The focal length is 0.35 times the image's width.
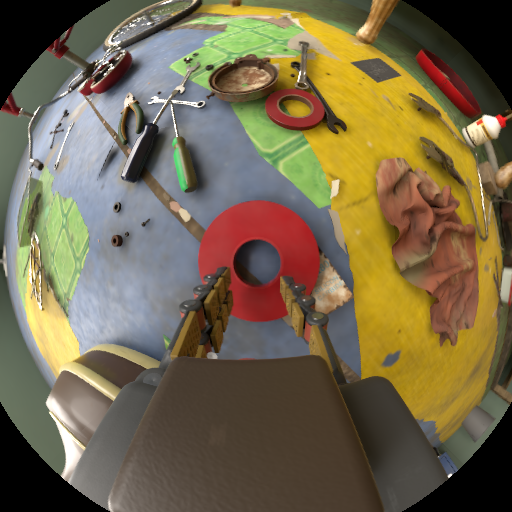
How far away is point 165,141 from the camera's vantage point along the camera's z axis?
213mm

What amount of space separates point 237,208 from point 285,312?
0.13m

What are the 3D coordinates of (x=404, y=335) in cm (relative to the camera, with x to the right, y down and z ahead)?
(24.7, 13.2, 20.1)

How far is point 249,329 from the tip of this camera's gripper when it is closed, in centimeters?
8.2

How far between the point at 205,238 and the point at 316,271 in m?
0.13

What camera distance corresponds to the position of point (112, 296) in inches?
9.34

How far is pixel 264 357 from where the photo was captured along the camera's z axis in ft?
0.72

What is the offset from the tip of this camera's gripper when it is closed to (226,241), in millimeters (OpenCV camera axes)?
(-34, -52, 35)

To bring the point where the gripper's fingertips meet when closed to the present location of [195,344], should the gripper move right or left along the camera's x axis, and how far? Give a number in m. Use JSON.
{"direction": "left", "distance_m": 0.032}

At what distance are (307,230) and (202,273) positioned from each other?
0.13 meters

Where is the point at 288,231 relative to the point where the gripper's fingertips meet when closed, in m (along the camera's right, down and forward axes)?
(0.036, -0.063, 0.026)

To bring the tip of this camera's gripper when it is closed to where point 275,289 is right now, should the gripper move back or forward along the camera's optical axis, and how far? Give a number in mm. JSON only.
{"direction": "forward", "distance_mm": 32}

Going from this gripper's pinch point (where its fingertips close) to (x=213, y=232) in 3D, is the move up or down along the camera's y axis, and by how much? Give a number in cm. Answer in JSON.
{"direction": "up", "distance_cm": 6.3}

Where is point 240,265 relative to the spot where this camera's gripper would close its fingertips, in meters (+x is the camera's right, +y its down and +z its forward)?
(-0.019, -0.024, 0.051)

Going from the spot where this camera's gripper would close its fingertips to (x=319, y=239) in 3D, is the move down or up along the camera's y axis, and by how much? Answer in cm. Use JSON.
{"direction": "up", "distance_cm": 5.6}

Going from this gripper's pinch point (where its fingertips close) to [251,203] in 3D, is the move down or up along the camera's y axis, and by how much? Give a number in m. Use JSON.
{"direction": "up", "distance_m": 0.095}

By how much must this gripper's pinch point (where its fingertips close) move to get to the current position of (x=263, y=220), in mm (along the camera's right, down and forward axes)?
(8, -75, 28)

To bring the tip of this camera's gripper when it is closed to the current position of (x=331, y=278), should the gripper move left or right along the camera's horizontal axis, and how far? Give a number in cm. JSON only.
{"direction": "right", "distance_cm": 8.9}

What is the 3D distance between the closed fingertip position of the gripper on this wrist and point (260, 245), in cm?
6.7

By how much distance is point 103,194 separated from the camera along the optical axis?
0.23 metres
